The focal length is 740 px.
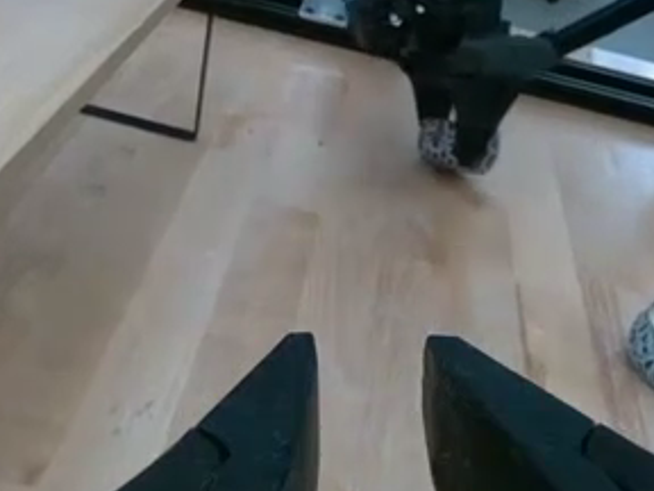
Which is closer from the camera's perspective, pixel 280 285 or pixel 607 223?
pixel 280 285

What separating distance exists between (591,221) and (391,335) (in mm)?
238

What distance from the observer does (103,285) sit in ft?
1.39

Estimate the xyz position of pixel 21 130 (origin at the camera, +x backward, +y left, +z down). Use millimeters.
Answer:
(-272, 116, -43)

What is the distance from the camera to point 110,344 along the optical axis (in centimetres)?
39.3

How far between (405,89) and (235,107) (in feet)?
0.59

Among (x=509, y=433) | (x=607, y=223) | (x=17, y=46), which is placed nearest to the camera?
(x=509, y=433)

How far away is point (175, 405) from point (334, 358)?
9.6 cm

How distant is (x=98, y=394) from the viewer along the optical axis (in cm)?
36.7

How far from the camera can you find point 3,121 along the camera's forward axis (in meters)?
0.27

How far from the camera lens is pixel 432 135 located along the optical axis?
0.58m

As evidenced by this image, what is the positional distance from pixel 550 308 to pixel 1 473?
348mm

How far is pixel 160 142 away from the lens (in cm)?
54.8

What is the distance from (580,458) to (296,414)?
0.03 metres

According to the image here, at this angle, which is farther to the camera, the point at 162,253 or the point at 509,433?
the point at 162,253

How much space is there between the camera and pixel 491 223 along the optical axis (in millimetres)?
560

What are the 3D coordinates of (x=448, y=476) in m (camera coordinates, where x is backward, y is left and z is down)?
(-0.094, -0.015, 0.029)

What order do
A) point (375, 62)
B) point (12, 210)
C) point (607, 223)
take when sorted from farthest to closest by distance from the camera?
point (375, 62), point (607, 223), point (12, 210)

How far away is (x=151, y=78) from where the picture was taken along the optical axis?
0.61 metres

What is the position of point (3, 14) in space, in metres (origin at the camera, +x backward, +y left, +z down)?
(-0.339, 0.154, -0.110)

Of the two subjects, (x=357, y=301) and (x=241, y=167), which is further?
(x=241, y=167)

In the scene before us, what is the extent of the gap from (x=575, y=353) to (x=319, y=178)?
8.62 inches

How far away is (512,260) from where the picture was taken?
1.737 feet
